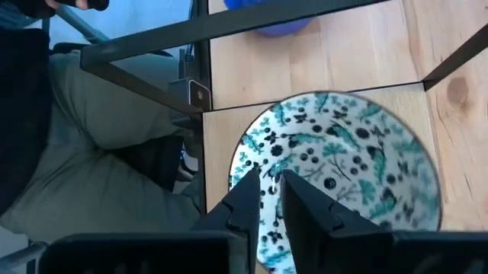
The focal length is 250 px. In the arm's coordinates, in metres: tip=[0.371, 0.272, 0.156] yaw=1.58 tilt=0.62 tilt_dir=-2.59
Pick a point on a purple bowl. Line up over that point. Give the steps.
Purple bowl: at (282, 30)
Going straight down, the gripper lands at: (310, 178)
Gap right in the image ≈ -0.020 m
Gap up in the image ≈ 0.153 m
Image right, in the arm's axes = (cos(yaw), sin(yaw)) = (cos(1.58), sin(1.58)) = (-0.009, 1.000)
Image up, in the arm's axes = (-sin(yaw), cos(yaw)) = (-1.000, -0.009)
Move = gap right × image right + gap up × image up = -0.020 × (-0.009, 1.000) + 0.153 × (-1.000, -0.009) = (-0.153, -0.021) m
Target = tip + move = (0.371, 0.272) + (-0.153, -0.021) = (0.218, 0.251) m
Length of the move = √((-0.153)² + (-0.021)²) = 0.154 m
Lined up to begin with (within 0.02 m)? 0.154 ≥ 0.02, so no
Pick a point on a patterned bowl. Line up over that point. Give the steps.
Patterned bowl: at (325, 135)
Going straight down, the gripper lands at: (310, 178)
Gap right in the image ≈ 0.021 m
Gap up in the image ≈ 0.028 m
Image right, in the arm's axes = (cos(yaw), sin(yaw)) = (cos(1.58), sin(1.58)) = (-0.009, 1.000)
Image up, in the arm's axes = (-sin(yaw), cos(yaw)) = (-1.000, -0.009)
Move = gap right × image right + gap up × image up = 0.021 × (-0.009, 1.000) + 0.028 × (-1.000, -0.009) = (-0.028, 0.021) m
Target = tip + move = (0.371, 0.272) + (-0.028, 0.021) = (0.343, 0.293) m
Length of the move = √((-0.028)² + 0.021²) = 0.035 m
Lined up to begin with (within 0.02 m)? 0.035 ≥ 0.02, so no
